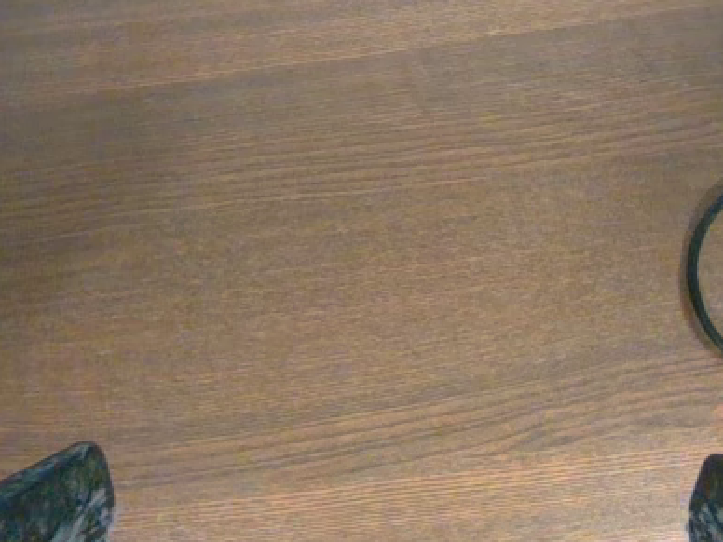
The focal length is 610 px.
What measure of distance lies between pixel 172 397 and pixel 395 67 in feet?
0.861

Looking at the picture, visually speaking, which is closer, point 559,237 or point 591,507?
point 591,507

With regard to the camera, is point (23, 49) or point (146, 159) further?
point (23, 49)

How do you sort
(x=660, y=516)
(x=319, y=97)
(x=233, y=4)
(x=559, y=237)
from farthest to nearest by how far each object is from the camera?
1. (x=233, y=4)
2. (x=319, y=97)
3. (x=559, y=237)
4. (x=660, y=516)

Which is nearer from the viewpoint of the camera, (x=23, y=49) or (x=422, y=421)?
(x=422, y=421)

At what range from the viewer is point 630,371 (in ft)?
1.118

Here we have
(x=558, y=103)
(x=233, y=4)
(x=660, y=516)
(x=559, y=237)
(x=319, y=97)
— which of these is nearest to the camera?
(x=660, y=516)

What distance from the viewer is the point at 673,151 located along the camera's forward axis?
37.5 cm

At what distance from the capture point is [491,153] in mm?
393

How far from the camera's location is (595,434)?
1.096ft

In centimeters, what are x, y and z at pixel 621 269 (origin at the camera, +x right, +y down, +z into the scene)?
(16.0, -0.1, 35.9)

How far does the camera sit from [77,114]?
1.467 feet

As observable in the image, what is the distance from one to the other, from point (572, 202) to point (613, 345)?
9.4 centimetres

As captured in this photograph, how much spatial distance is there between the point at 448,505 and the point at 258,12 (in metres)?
0.364

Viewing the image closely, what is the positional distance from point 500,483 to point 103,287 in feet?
0.904

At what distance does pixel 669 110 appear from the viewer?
15.10 inches

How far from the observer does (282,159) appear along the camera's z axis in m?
0.413

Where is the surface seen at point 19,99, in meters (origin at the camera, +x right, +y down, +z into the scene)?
(-0.247, -0.124, 0.458)

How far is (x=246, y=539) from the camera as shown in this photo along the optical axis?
0.346 m

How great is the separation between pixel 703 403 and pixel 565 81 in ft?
0.737

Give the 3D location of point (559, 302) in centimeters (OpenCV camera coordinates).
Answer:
(12.1, 1.9, 35.8)

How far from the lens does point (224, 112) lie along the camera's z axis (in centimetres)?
43.0
